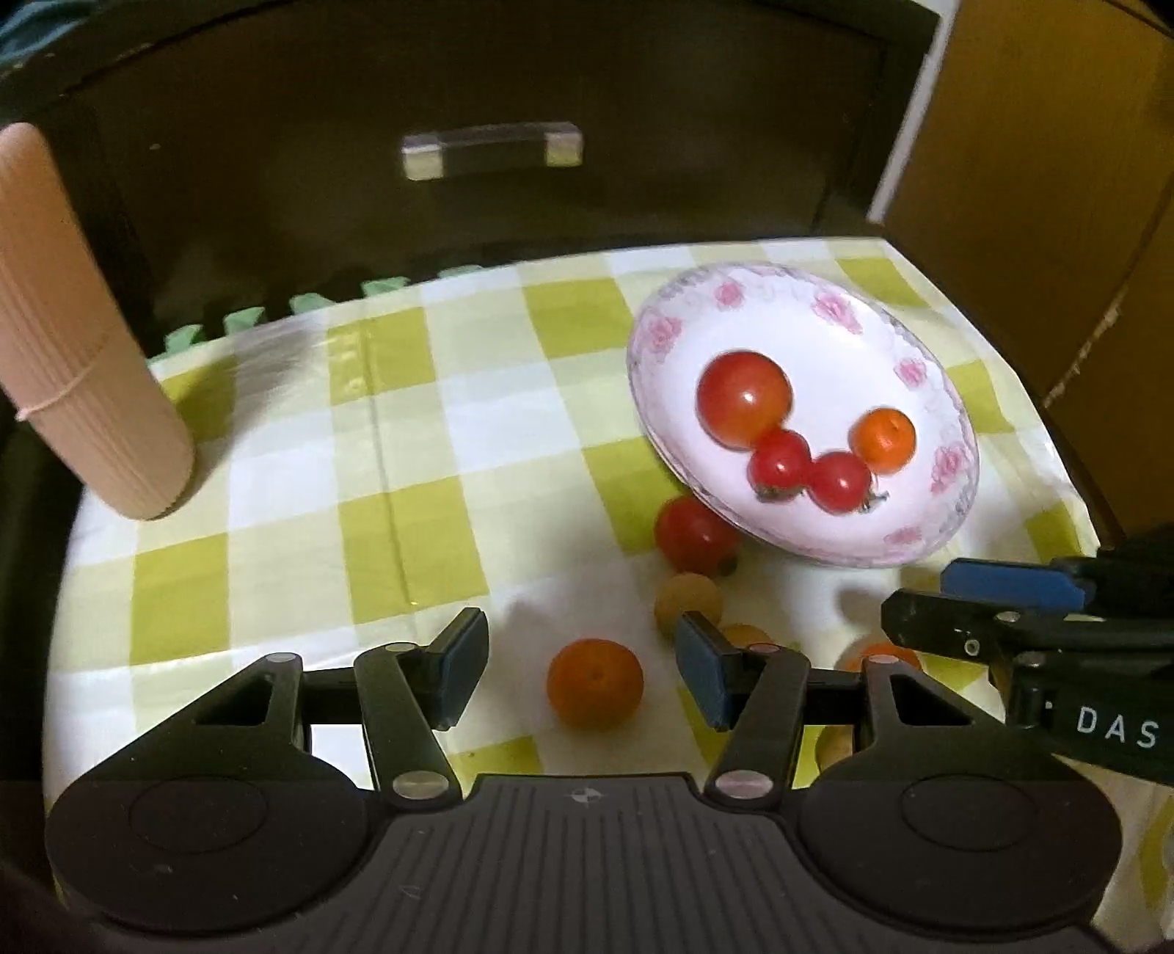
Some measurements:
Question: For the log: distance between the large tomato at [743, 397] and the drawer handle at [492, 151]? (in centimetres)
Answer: Approx. 17.5 centimetres.

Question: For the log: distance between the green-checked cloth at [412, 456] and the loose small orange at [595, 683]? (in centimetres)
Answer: Approx. 13.2 centimetres.

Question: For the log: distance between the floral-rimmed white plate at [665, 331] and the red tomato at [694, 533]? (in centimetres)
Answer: Approx. 10.8 centimetres.

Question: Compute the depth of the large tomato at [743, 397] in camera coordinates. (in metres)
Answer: Approx. 0.221 metres.

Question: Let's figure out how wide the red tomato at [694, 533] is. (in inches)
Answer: Approx. 1.5 inches.

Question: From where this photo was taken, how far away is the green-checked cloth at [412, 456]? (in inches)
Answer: Approx. 9.4 inches.

